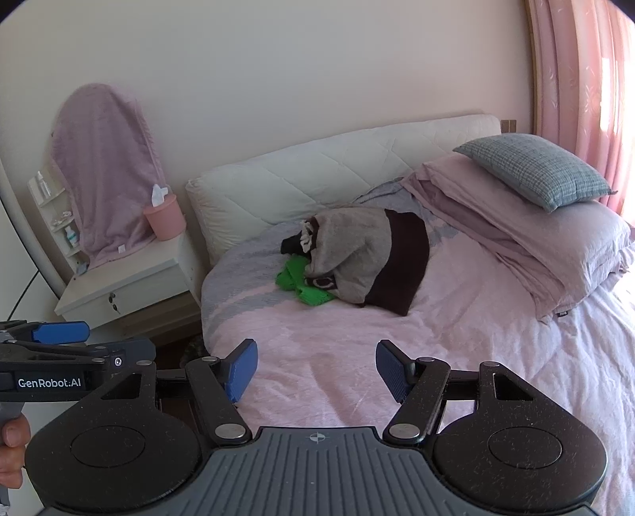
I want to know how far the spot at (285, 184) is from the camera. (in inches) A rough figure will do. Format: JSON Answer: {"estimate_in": 38}
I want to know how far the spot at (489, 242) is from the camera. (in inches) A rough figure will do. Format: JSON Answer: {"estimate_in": 29}
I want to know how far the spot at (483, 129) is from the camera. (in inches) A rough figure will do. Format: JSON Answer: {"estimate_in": 44}
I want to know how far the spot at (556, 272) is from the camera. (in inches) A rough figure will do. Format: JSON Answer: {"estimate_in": 21}
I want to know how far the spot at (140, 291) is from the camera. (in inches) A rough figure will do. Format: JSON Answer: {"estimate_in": 36}
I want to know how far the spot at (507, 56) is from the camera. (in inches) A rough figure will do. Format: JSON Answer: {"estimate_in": 40}
